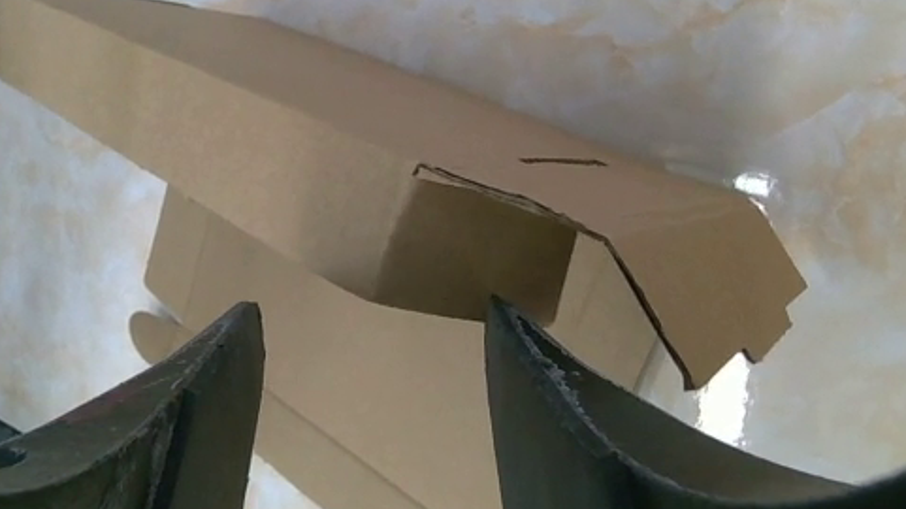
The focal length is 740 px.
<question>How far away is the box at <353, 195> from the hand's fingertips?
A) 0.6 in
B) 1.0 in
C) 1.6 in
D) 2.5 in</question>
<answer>B)</answer>
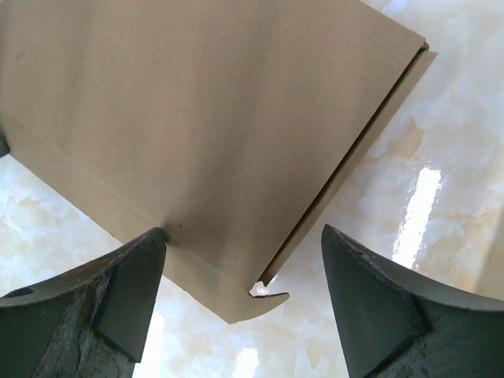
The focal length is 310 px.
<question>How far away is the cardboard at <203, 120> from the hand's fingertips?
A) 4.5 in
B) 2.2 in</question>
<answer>B)</answer>
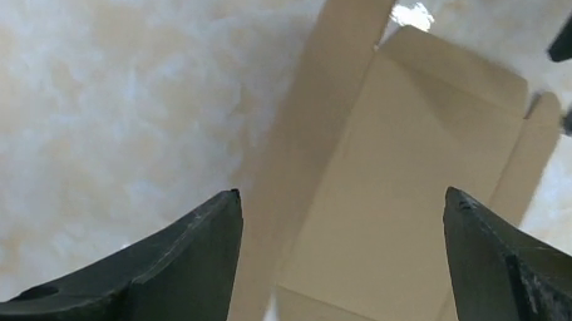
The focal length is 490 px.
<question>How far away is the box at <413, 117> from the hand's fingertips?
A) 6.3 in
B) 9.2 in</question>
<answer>B)</answer>
